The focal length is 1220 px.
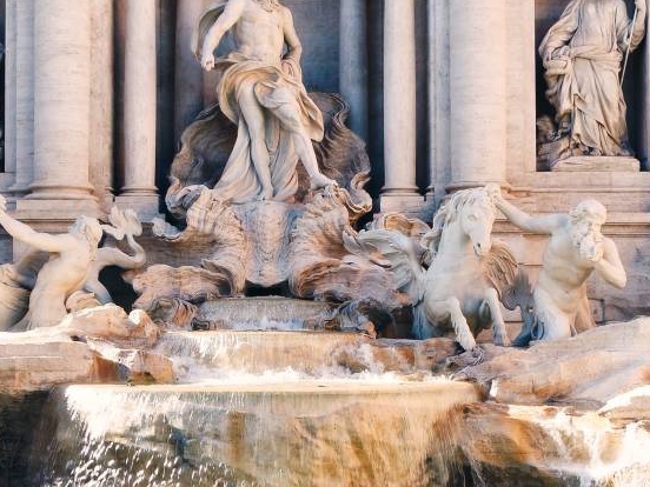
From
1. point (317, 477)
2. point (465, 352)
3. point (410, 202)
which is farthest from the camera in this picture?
point (410, 202)

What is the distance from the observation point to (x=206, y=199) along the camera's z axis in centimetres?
1568

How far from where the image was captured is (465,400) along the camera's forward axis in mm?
10831

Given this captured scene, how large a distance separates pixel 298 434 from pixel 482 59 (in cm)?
828

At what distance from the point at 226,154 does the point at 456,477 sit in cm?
810

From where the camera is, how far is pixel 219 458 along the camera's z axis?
32.2 ft

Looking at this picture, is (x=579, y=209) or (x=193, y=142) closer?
(x=579, y=209)

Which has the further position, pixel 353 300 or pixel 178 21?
pixel 178 21

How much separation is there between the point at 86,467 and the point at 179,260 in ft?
18.8

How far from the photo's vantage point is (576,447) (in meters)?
10.3

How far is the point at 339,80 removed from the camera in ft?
61.0

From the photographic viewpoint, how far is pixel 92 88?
1702cm

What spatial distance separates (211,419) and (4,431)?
2697 mm

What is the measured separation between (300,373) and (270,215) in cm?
401

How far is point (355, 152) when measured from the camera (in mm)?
17309

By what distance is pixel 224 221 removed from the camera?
51.4 ft

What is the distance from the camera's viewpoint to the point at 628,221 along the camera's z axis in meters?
16.9

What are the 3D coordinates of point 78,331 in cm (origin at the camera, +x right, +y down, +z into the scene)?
(-253, 90, 1239)

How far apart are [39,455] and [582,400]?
499cm

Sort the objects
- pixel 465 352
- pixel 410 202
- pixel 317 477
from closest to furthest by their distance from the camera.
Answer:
pixel 317 477
pixel 465 352
pixel 410 202

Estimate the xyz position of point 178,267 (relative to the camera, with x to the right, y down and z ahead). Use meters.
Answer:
(-1.84, 0.30, 15.29)

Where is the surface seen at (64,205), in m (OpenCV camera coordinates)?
(-3.48, -0.51, 16.19)

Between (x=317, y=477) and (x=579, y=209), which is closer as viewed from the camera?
(x=317, y=477)
